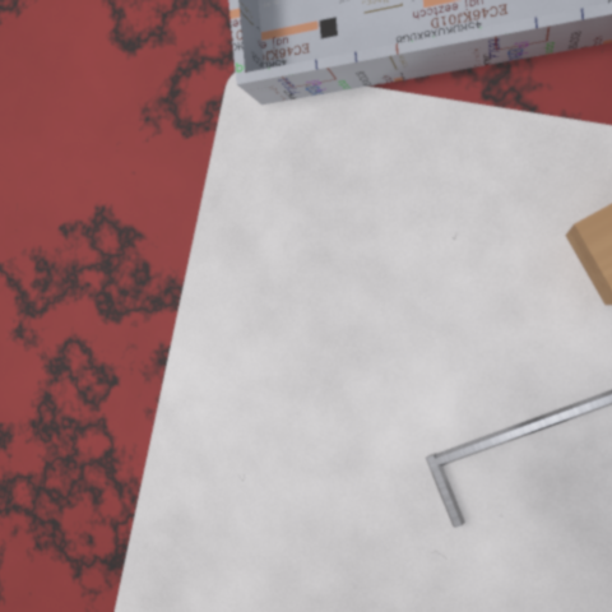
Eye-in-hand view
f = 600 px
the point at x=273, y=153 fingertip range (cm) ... 17
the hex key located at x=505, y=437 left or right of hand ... right
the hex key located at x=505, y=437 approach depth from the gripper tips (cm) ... 10
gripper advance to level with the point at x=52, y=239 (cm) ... 17
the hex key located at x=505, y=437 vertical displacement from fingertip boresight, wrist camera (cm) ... down 9
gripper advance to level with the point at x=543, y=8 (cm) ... 17
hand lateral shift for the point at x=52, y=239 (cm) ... left 13
